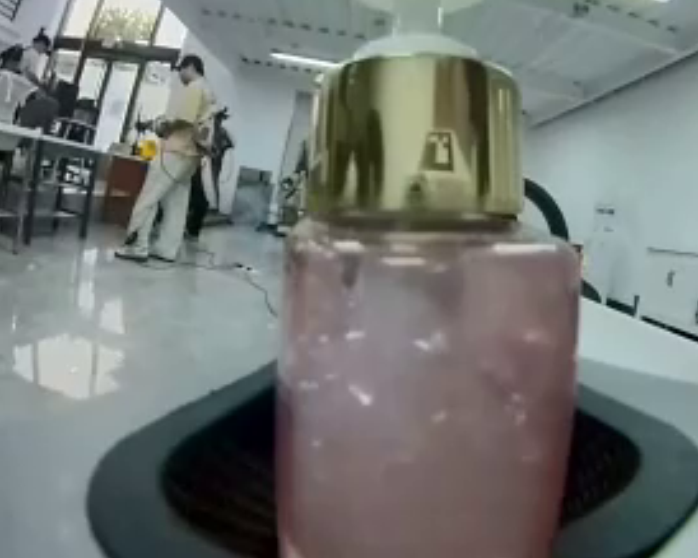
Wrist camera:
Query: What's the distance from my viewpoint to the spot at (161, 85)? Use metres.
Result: It's 5.93 m away.
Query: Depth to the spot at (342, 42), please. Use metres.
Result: Its depth is about 4.58 m.
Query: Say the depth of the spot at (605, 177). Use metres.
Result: 4.18 m or so.
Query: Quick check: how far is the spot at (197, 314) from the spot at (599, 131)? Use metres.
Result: I'd say 5.12 m.
